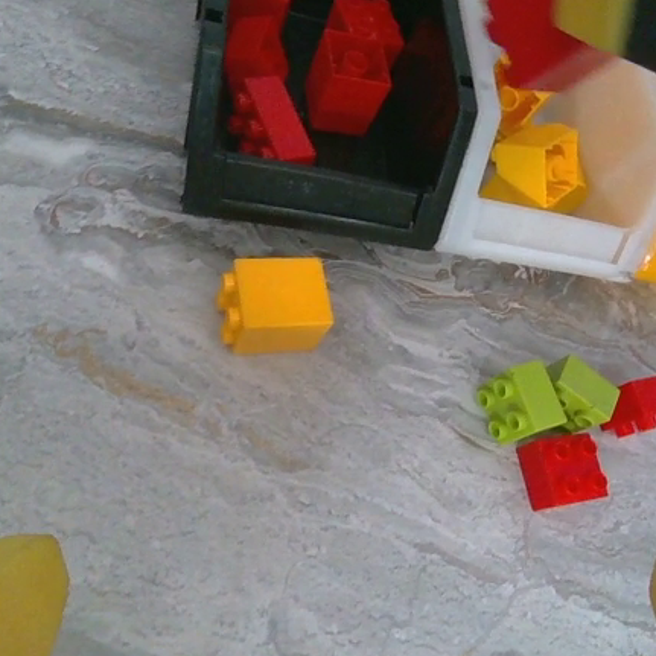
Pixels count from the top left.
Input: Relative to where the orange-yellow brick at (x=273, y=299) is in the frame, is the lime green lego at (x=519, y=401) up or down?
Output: down
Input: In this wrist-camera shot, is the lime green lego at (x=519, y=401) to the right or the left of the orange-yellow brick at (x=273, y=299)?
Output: right
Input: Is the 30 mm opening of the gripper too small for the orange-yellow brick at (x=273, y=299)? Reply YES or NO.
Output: YES
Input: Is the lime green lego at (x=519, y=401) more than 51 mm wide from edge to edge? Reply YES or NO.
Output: NO
